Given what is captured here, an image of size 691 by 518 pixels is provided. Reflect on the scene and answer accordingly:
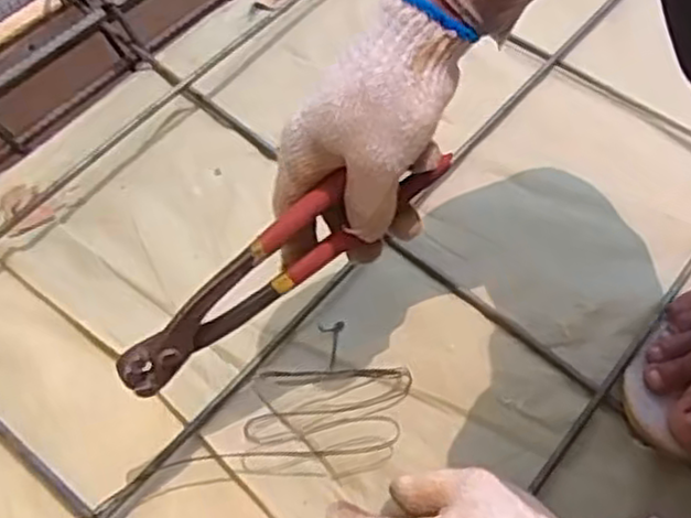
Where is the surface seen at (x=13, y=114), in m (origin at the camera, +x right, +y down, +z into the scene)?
(-0.331, -0.148, 0.849)

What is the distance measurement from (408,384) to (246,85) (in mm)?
341

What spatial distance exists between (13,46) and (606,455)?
682 mm

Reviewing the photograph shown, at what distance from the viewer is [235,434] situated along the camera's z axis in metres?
0.546

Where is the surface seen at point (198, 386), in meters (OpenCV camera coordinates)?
(-0.099, 0.088, 0.567)

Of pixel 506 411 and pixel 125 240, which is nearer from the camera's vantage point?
pixel 506 411

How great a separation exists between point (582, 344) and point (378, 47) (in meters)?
0.274

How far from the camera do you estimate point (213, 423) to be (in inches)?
21.60

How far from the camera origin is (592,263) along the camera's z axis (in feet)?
1.956

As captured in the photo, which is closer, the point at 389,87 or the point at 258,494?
the point at 389,87

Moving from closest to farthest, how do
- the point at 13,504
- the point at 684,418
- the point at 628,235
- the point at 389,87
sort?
the point at 389,87 < the point at 684,418 < the point at 13,504 < the point at 628,235

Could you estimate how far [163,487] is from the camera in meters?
0.539

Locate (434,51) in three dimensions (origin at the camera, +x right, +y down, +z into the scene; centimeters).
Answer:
(4.7, -10.9, 40.8)

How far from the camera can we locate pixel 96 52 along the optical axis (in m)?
0.864

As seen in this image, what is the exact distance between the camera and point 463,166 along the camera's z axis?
2.173ft

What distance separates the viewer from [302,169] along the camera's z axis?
442mm

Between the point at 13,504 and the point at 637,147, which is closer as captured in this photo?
the point at 13,504

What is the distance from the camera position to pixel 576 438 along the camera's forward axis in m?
0.517

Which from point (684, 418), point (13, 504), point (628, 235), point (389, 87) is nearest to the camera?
point (389, 87)

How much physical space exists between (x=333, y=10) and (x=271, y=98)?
13.3 cm

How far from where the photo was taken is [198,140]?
71.6 cm

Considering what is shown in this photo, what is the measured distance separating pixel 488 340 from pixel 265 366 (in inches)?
6.29

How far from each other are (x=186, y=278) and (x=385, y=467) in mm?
214
